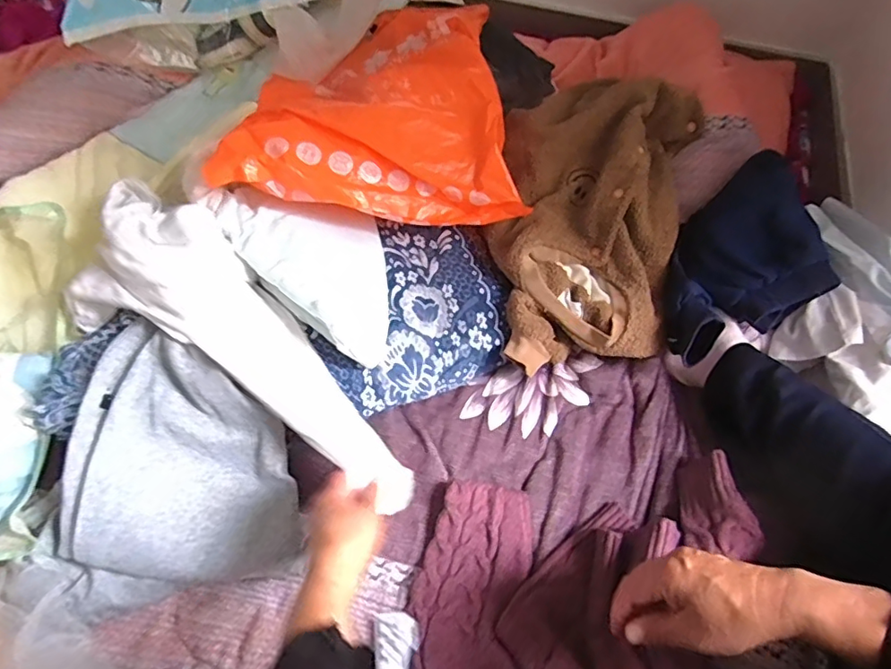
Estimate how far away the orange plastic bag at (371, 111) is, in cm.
71.7
